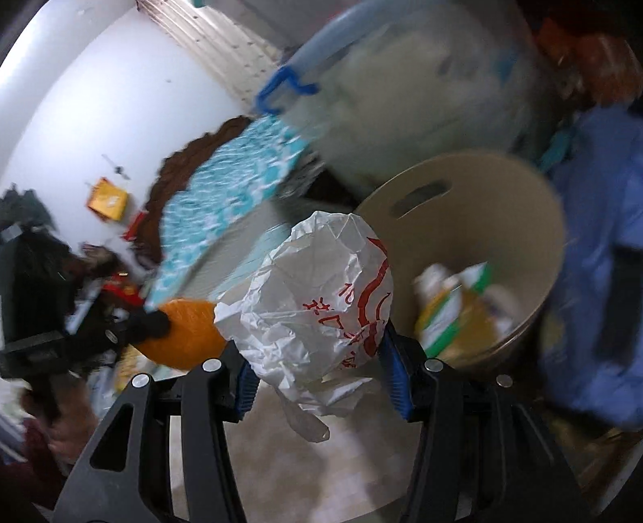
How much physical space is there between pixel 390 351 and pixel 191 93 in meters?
2.626

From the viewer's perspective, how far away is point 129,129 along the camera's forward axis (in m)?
1.562

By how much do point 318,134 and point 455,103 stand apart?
25.9cm

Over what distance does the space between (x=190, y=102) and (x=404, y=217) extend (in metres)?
2.459

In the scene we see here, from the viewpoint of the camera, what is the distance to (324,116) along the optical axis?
1.080ft

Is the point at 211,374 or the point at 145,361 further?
the point at 145,361

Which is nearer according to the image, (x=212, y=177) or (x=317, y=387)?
(x=317, y=387)

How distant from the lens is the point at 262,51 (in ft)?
3.668

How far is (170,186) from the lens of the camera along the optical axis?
1.939 m

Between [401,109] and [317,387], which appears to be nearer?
[317,387]

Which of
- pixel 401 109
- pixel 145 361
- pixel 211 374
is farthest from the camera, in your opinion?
pixel 145 361

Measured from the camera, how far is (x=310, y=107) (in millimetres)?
315

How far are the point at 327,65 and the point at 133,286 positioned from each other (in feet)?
8.274

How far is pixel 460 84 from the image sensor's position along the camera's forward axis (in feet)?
0.530

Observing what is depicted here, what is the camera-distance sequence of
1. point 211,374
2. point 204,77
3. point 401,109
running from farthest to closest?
point 204,77
point 401,109
point 211,374

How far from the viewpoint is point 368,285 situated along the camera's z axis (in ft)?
0.305

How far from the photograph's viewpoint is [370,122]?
296 millimetres

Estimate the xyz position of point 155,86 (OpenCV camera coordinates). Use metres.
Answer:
(-1.567, -1.643, 1.514)

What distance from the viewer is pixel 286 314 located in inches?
3.34

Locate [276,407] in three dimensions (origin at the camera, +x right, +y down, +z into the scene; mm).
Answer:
(-34, 109, 161)

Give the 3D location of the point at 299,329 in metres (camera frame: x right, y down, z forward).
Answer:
(-0.007, 0.024, 0.084)

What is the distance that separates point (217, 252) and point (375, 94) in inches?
17.40

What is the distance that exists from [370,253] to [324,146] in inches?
15.58
